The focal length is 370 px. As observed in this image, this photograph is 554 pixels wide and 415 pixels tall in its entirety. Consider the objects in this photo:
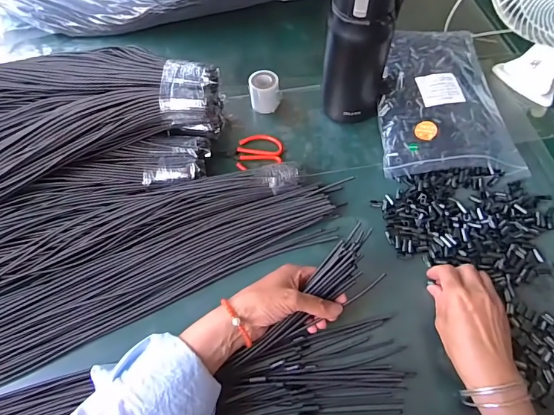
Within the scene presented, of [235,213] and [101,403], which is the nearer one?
[101,403]

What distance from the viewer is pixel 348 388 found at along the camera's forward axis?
0.419 meters

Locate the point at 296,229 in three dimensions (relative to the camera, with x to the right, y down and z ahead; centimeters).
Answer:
(2.8, 3.0, 52.0)

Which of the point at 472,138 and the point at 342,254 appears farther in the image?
the point at 472,138

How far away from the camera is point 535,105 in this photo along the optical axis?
62.6 cm

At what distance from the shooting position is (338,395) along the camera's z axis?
1.365ft

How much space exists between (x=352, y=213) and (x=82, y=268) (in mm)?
369

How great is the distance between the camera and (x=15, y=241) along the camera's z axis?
19.57 inches

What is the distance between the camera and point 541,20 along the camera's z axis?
49.3 centimetres

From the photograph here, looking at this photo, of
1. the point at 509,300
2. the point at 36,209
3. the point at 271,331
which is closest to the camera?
the point at 271,331

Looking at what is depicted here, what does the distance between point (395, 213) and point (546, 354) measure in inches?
9.26

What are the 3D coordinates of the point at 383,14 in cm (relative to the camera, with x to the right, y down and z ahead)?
(13.1, -23.8, 45.6)

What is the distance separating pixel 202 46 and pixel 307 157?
35.1cm

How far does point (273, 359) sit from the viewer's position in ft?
1.432

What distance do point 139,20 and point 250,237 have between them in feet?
1.670

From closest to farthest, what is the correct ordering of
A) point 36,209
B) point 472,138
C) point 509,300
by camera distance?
point 509,300, point 36,209, point 472,138

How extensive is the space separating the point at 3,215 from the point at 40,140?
118 mm

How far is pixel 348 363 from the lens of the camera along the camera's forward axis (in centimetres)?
43.2

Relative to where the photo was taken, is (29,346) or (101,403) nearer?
(101,403)

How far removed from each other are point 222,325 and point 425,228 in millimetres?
297

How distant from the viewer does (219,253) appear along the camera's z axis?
1.641 ft

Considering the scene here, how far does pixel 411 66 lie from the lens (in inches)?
23.74

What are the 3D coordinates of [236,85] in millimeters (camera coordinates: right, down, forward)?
(-75, -229, 699)
